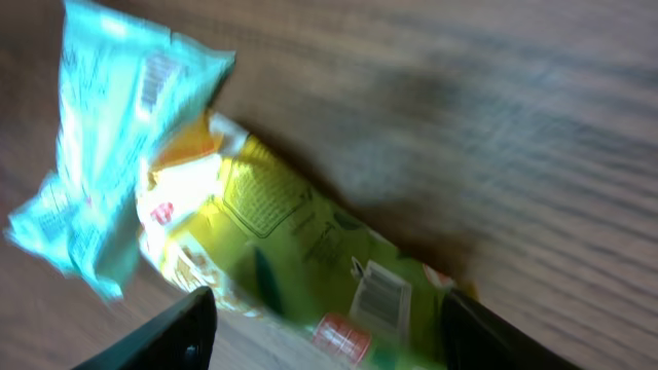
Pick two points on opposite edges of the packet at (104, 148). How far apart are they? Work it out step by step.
True size: about 13.1 cm
Edges: (59, 270), (152, 22)
Size in the image = sqrt((152 - 59)^2 + (270 - 22)^2) = 265 px
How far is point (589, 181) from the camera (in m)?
0.13
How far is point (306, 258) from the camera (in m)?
0.10
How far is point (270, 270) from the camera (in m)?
0.09
